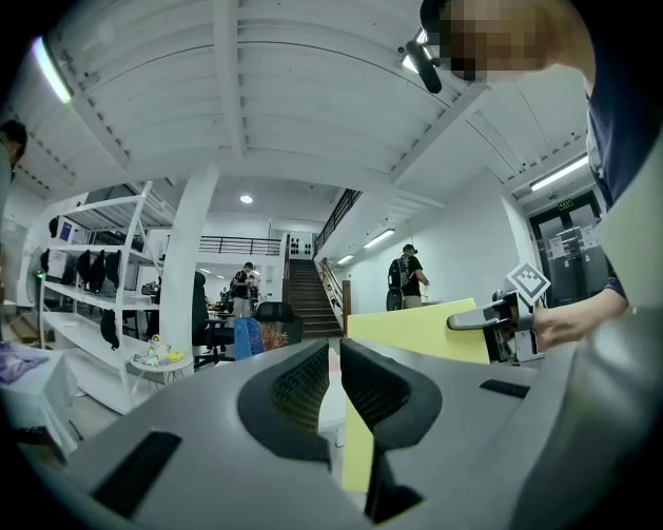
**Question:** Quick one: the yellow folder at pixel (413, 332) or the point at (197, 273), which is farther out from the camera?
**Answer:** My answer is the point at (197, 273).

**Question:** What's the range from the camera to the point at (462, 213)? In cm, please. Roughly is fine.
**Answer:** Roughly 206cm from the viewpoint.

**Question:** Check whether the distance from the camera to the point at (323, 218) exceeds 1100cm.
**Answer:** no

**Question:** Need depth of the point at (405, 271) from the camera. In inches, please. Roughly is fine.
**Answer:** The camera is 90in from the point at (405, 271).

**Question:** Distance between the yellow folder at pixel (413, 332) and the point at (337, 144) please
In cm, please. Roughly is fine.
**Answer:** They're about 201cm apart.

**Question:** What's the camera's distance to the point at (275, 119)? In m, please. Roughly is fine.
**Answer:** Somewhere near 1.20m.

